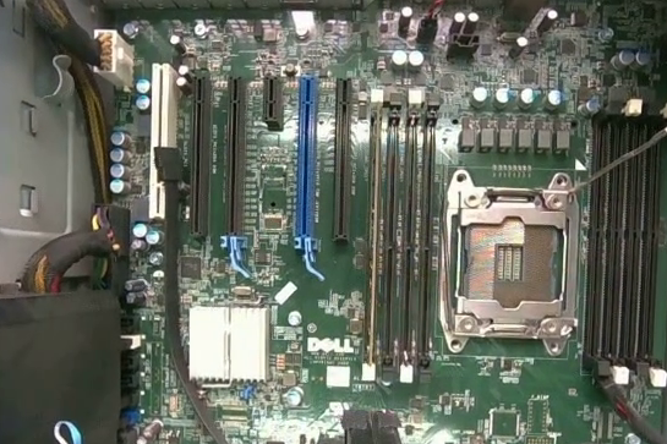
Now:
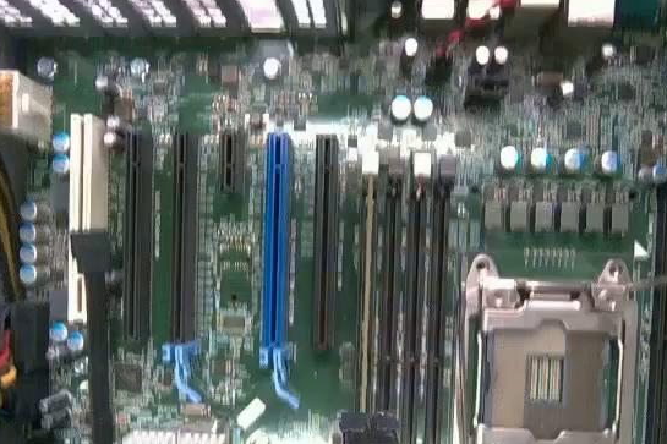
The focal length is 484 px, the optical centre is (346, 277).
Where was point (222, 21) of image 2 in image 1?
out of view
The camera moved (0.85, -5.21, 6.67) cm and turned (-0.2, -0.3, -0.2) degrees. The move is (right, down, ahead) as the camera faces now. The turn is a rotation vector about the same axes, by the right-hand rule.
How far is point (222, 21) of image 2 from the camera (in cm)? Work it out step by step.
In image 1: out of view, so can't triangulate
Depth ≈ 20.0 cm
